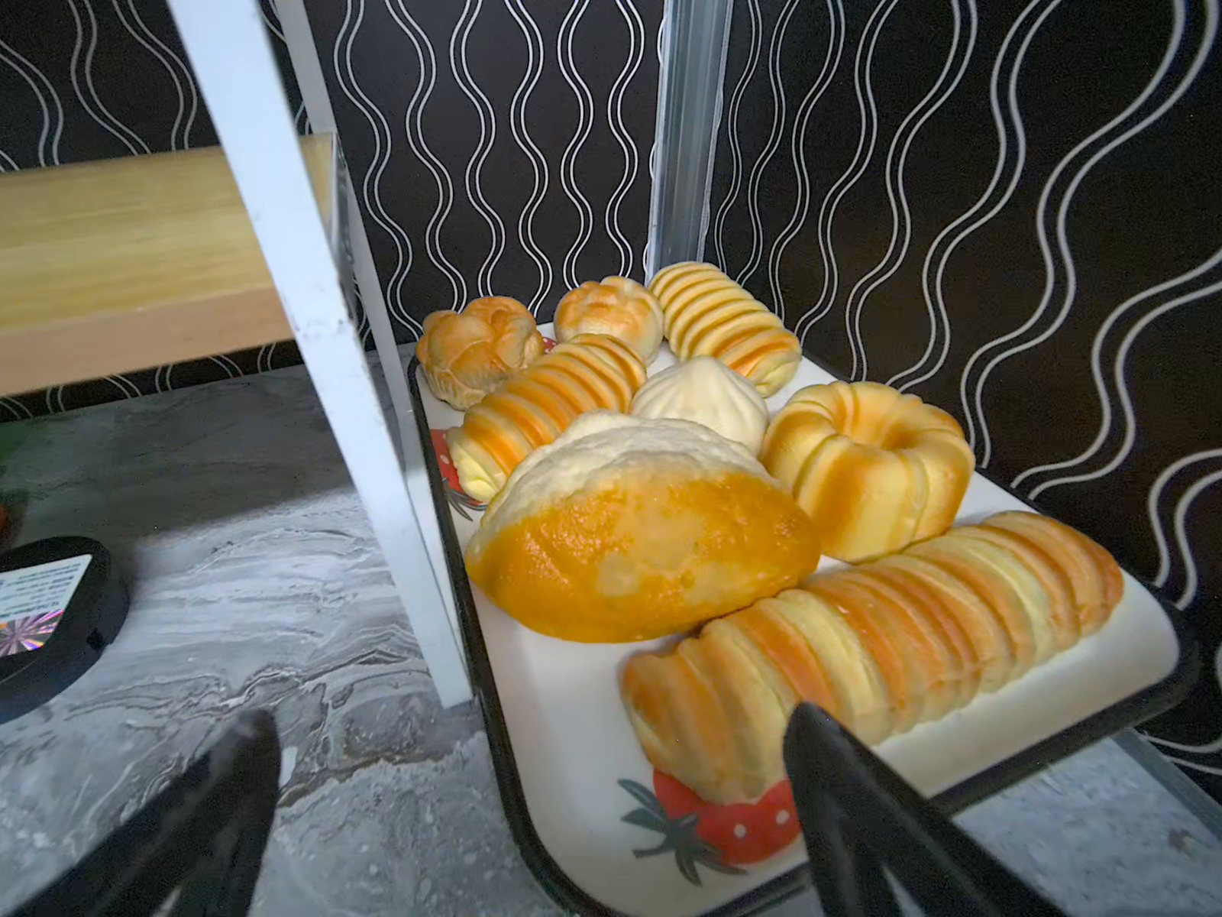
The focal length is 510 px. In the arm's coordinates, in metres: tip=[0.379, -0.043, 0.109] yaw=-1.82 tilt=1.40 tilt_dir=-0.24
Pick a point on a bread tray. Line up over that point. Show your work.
Bread tray: pixel (544, 754)
Going straight down, the gripper lands at: (549, 891)
Error right in the picture: about -0.001 m
Error up in the picture: about 0.039 m
Picture right, in the arm's axes = (cos(yaw), sin(yaw)) = (cos(-1.82), sin(-1.82)) = (-0.247, -0.969)
Picture up, in the arm's axes = (-sin(yaw), cos(yaw)) = (0.969, -0.247)
Move = error right * picture right + error up * picture up = -0.001 * (-0.247, -0.969) + 0.039 * (0.969, -0.247) = (0.038, -0.009) m
Goal = tip + move = (0.379, -0.043) + (0.038, -0.009) = (0.417, -0.052) m
Distance to move = sqrt(0.038^2 + (-0.009)^2) = 0.039 m
Already lined up (within 0.02 m)? 0.039 >= 0.02, so no
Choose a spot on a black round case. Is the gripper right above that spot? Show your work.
Black round case: pixel (0, 628)
Going straight down, the gripper lands at: (549, 891)
Error right in the picture: about -0.230 m
Error up in the picture: about 0.089 m
Picture right, in the arm's axes = (cos(yaw), sin(yaw)) = (cos(-1.82), sin(-1.82)) = (-0.247, -0.969)
Picture up, in the arm's axes = (-sin(yaw), cos(yaw)) = (0.969, -0.247)
Move = error right * picture right + error up * picture up = -0.230 * (-0.247, -0.969) + 0.089 * (0.969, -0.247) = (0.143, 0.201) m
Goal = tip + move = (0.379, -0.043) + (0.143, 0.201) = (0.522, 0.158) m
Distance to move = sqrt(0.143^2 + 0.201^2) = 0.247 m
Lined up (within 0.02 m)? 0.247 >= 0.02, so no
